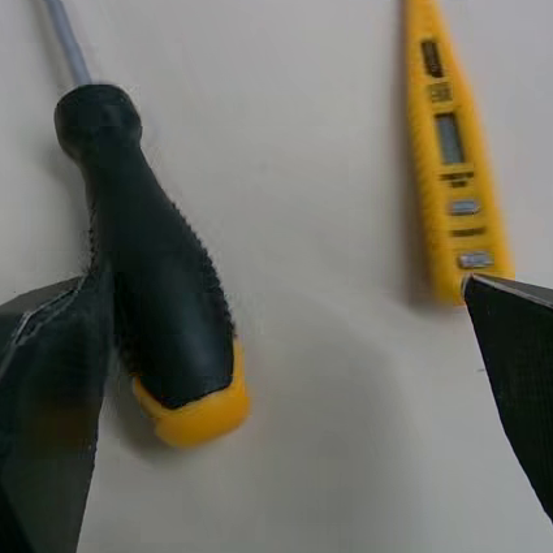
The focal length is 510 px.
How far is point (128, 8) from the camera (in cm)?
14.0
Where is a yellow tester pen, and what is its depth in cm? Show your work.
Pixel: (466, 242)
Endpoints: (410, 140), (479, 126)
Span in the image = sqrt((479 - 410)^2 + (140 - 126)^2) = 70 px
True span: about 1.8 cm
Distance from the camera = focal length * true span / span in the image = 510 * 1.8 / 70 = 13.1 cm
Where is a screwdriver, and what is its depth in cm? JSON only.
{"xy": [175, 324], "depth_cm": 9.9}
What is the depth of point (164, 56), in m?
0.136
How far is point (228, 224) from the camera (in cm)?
12.2
